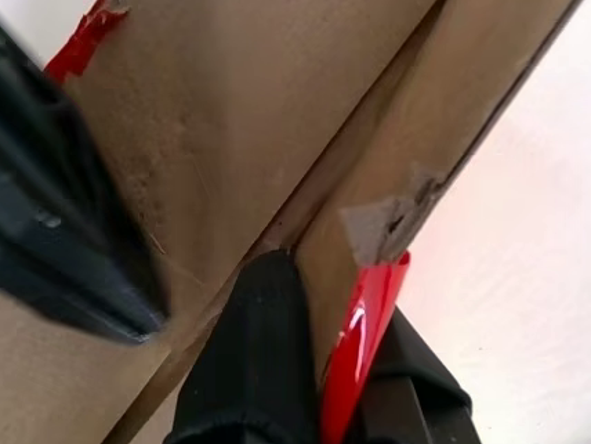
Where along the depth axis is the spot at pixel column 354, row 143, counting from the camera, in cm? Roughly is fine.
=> about 10 cm
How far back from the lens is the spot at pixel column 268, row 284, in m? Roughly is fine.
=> about 0.08 m
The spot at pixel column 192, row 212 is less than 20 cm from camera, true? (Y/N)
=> Y
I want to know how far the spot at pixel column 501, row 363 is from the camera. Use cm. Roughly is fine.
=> about 19 cm
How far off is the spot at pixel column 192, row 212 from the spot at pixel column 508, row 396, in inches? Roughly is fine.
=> about 6 in
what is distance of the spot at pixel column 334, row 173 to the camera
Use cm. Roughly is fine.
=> about 10 cm
